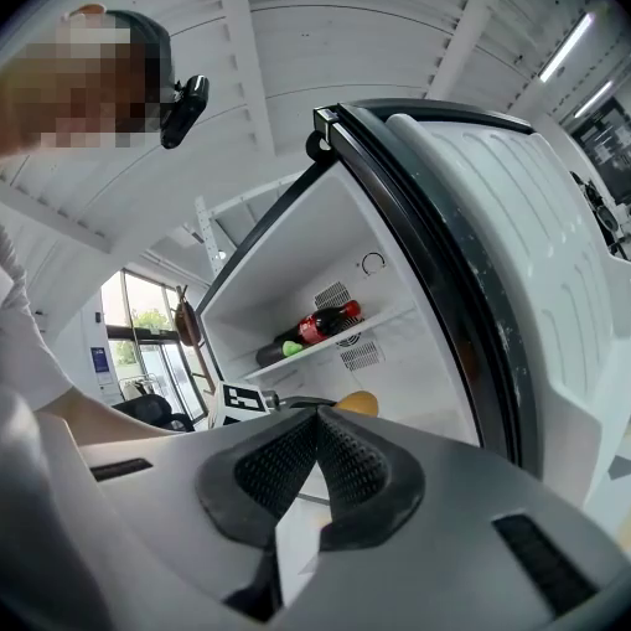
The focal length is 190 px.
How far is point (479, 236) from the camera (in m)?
0.084
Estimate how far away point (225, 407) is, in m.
0.178
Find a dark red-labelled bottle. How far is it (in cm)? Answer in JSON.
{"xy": [324, 324], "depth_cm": 35.3}
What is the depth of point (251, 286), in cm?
33.7
